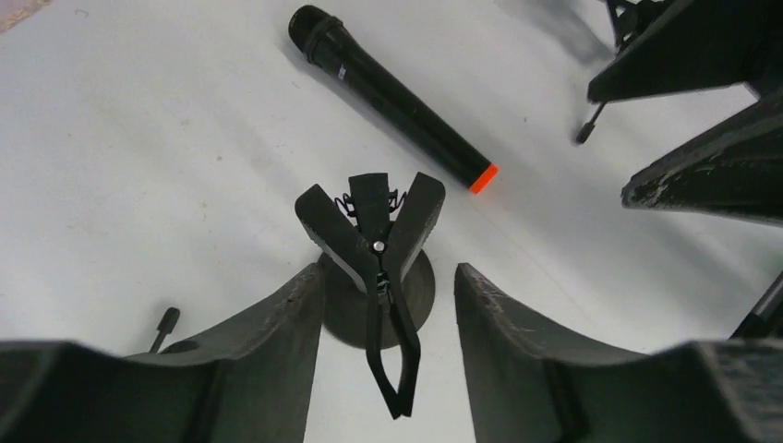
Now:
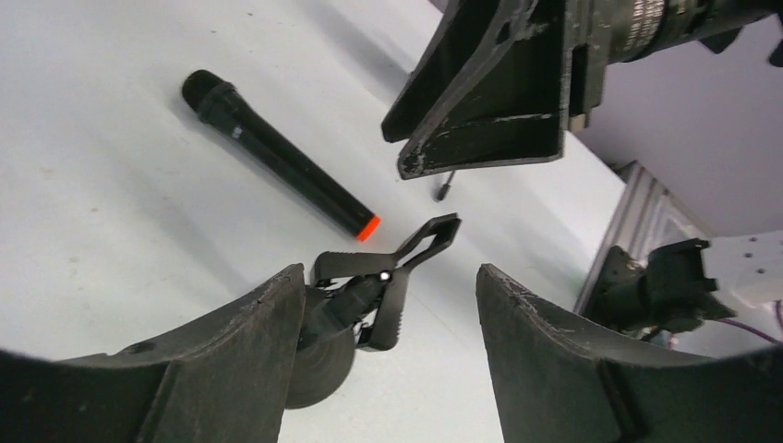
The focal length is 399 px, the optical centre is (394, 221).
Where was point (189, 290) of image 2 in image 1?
[298, 237]
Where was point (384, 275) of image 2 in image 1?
moved
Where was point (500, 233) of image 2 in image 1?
hidden
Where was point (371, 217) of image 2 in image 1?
[487, 166]
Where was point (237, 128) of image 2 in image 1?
[341, 68]
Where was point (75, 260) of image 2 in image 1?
[206, 205]
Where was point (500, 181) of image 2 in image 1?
[671, 115]
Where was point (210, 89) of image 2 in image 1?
[315, 25]
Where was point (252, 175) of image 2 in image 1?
[360, 119]
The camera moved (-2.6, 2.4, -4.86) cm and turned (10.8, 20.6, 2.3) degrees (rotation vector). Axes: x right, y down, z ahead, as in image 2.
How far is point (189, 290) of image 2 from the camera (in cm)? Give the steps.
In image 1: (298, 237)
Lens distortion: small
With the camera's turn undone = (298, 237) rotated by (-10.8, -20.6, -2.3) degrees = (120, 333)
Shift in x = 120 - 189 = -69 px
Pixels from centre = 120 - 394 = -274 px
Depth = (focal length * move right - pixels from centre * move ahead) / shift = (399 * (-2.6) - (-274) * (-4.86)) / (-69) = (-1037.4 - 1331.64) / (-69) = -2369.04 / (-69) = 34.3 cm
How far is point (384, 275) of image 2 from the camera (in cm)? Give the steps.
In image 1: it moved, so can't triangulate
Depth by eye ~ 18.1 cm
